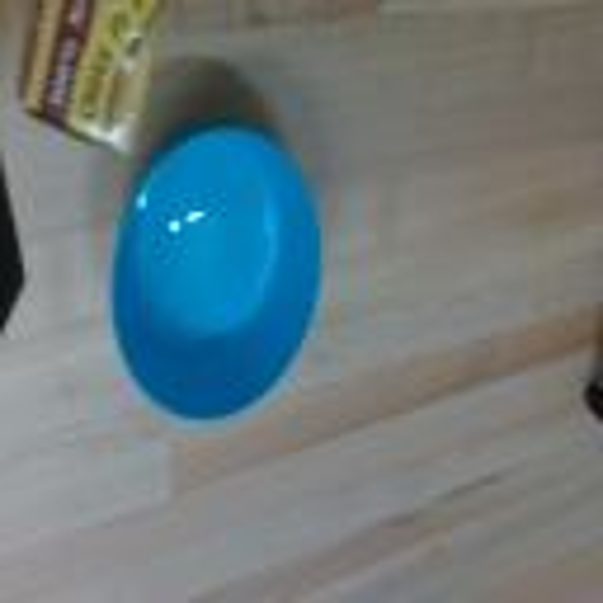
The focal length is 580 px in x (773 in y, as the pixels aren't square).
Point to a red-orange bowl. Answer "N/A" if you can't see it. N/A
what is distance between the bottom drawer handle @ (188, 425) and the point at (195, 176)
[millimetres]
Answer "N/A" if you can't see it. N/A
